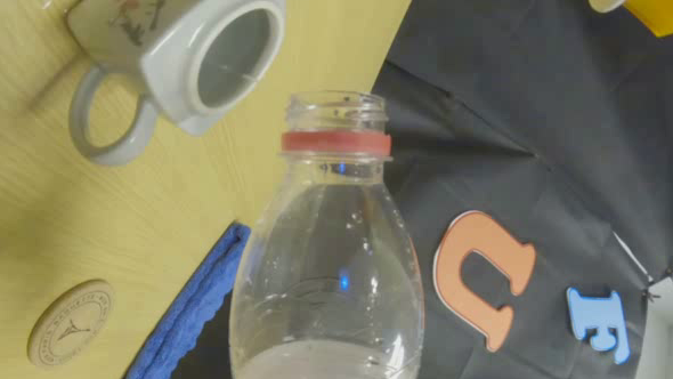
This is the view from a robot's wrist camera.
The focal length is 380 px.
Looking at the bottle located at column 327, row 298 and the surface at column 510, row 282, the one further back is the surface at column 510, row 282.
A straight line from the surface at column 460, row 18 to the surface at column 625, row 238 would be 1105 millimeters long.
Of the pair the surface at column 625, row 238 and the surface at column 517, row 215, the one farther out is the surface at column 625, row 238.
